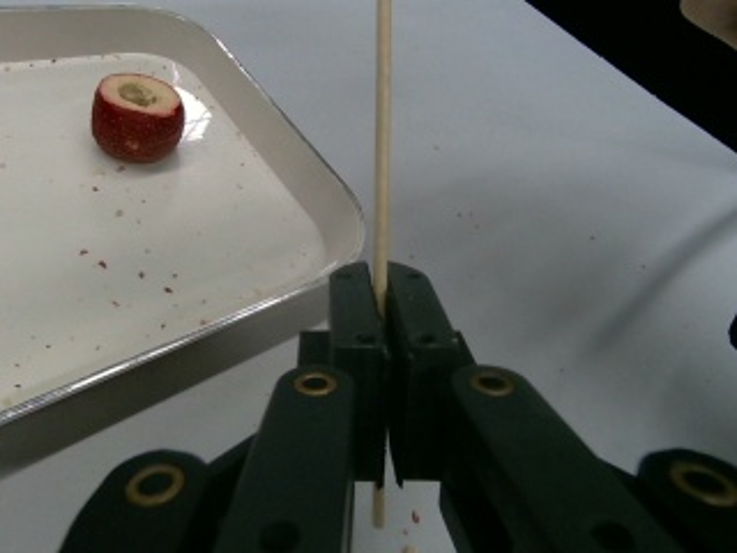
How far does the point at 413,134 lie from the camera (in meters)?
0.25

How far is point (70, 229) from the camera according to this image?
14.2 cm

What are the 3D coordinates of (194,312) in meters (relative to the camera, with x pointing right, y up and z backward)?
(-0.051, -0.010, -0.142)

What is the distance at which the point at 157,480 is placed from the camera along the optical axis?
5.6 cm

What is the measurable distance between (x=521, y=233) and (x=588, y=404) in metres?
0.08

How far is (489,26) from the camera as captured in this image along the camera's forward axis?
0.37 metres

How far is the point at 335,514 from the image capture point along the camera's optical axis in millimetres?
49

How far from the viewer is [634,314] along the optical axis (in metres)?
0.22

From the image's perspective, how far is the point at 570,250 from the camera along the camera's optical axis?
23.3 centimetres

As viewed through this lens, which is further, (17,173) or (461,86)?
(461,86)

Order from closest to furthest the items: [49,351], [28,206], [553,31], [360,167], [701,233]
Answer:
[49,351]
[28,206]
[360,167]
[701,233]
[553,31]

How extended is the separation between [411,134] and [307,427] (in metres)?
0.21

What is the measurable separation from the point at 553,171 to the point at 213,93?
0.581 ft

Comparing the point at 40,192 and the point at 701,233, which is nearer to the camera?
the point at 40,192

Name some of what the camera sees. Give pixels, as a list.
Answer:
- thin wooden skewer (383, 139)

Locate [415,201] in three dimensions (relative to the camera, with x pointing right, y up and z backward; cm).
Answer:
(1.9, 3.2, -21.5)

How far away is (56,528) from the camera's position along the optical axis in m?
0.10

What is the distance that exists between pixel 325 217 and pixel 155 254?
60mm
